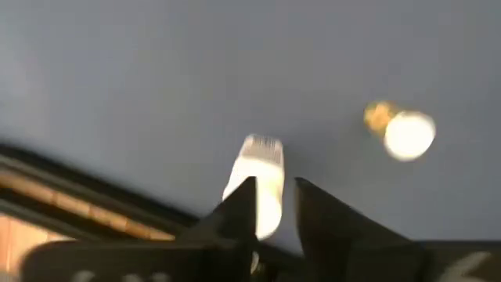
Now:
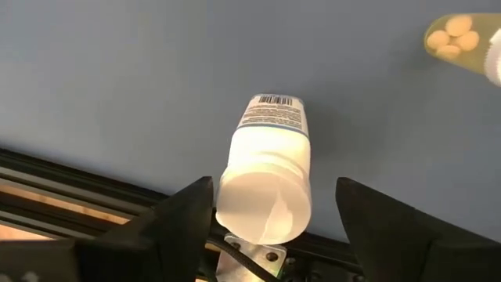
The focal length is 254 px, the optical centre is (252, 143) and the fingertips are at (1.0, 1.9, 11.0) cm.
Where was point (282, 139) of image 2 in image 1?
[269, 169]
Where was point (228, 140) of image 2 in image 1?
[229, 165]
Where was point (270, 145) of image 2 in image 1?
[261, 173]
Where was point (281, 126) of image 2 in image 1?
[268, 161]
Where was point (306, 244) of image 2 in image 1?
[271, 252]
